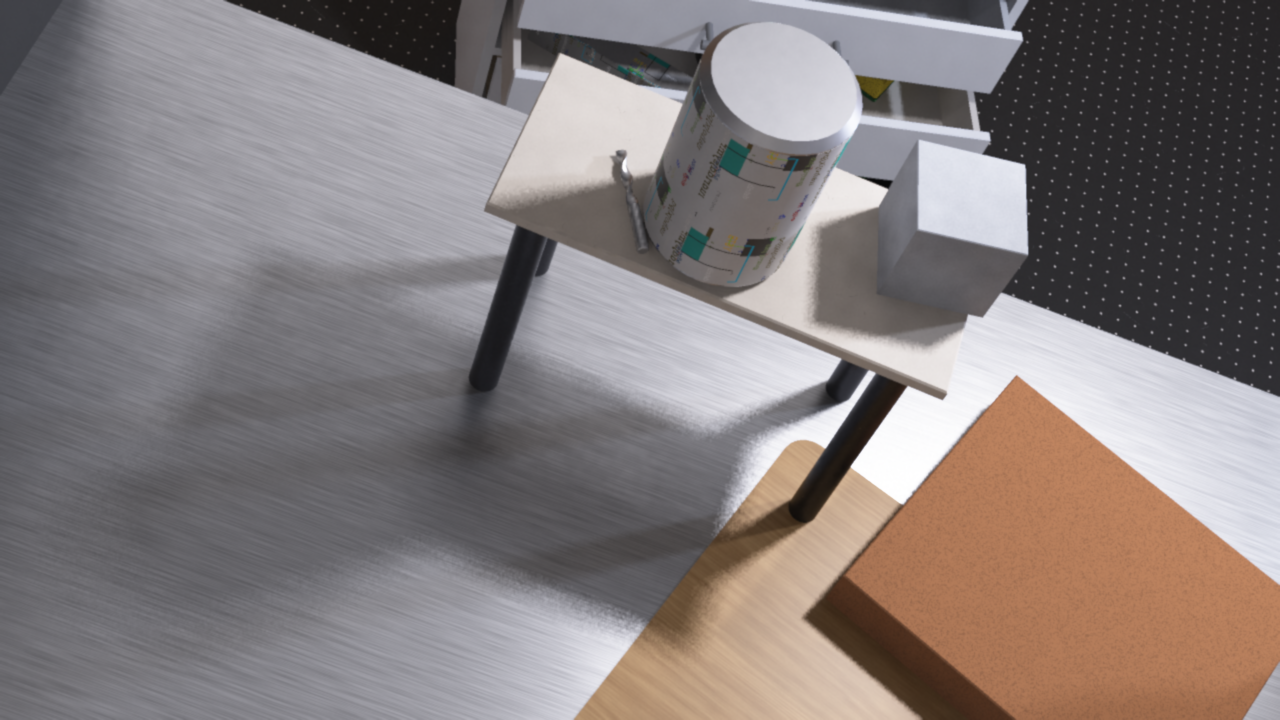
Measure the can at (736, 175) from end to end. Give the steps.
Physical size ≈ 12.6 cm
Edges: (687, 275), (808, 33)
Size in pixels = √((808 − 687)² + (275 − 33)²) = 271 px
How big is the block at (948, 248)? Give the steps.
Physical size ≈ 7.6 cm
Edges: (936, 307), (970, 152)
Size in pixels = √((970 − 936)² + (307 − 152)²) = 159 px
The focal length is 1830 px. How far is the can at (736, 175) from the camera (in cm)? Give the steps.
Distance from the camera = focal length × physical size / size in pixels = 1830 × 12.6 / 271 = 85.1 cm
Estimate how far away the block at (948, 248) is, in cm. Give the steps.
Distance from the camera = focal length × physical size / size in pixels = 1830 × 7.6 / 159 = 87.5 cm
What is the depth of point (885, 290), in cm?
87.9
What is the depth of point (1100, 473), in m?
1.022
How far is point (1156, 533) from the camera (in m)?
1.010
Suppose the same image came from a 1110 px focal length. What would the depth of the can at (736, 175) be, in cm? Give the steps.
Distance from the camera = focal length × physical size / size in pixels = 1110 × 12.6 / 271 = 51.6 cm
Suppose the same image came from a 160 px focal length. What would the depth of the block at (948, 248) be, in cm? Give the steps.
Distance from the camera = focal length × physical size / size in pixels = 160 × 7.6 / 159 = 7.6 cm
